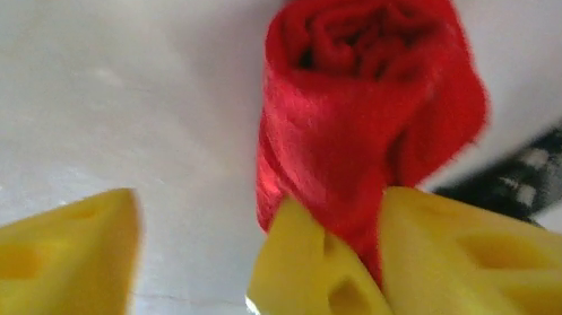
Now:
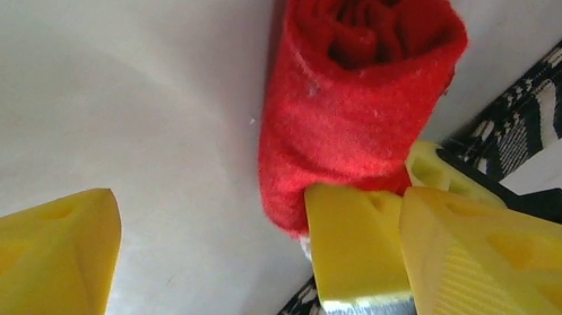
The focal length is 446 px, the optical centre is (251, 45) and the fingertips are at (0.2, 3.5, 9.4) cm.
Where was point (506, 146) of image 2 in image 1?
[555, 178]
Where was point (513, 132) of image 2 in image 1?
out of view
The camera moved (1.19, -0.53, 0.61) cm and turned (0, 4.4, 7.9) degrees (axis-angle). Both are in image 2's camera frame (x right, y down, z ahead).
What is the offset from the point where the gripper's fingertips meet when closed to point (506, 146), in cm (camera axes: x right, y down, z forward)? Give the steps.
In image 1: (555, 178)
Lens distortion: small
Without the rotation = (555, 178) rotated by (0, -4.4, -7.9) degrees = (522, 133)
Disparity in x = 522 - 506 = 16 px
Pixels from centre = 522 - 251 = 271 px
Depth = (focal length * move right - pixels from centre * move ahead) / disparity = (446 * 1.19 - 271 * 0.61) / 16 = (530.74 - 165.31) / 16 = 365.43 / 16 = 22.8 cm
Right of the camera = (x - centre x) * depth / focal length = (506 - 251) * 22.8 / 446 = 13.0 cm
Down from the camera = (y - centre y) * depth / focal length = (146 - 45) * 22.8 / 446 = 5.2 cm
Offset = (right, down, depth) - fingertips = (13.0, 5.2, 22.8) - (0.2, 3.5, 9.4) = (12.8, 1.7, 13.4) cm
Between the fingers? no
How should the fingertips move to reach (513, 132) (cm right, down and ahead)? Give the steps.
In image 1: out of view, so can't triangulate
Depth: about 22.1 cm
Right of the camera: about 13.2 cm
Down from the camera: about 4.4 cm
Offset = (right, down, depth) - fingertips = (13.2, 4.4, 22.1) - (0.2, 3.5, 9.4) = (13.0, 0.9, 12.7) cm
Between the fingers? no
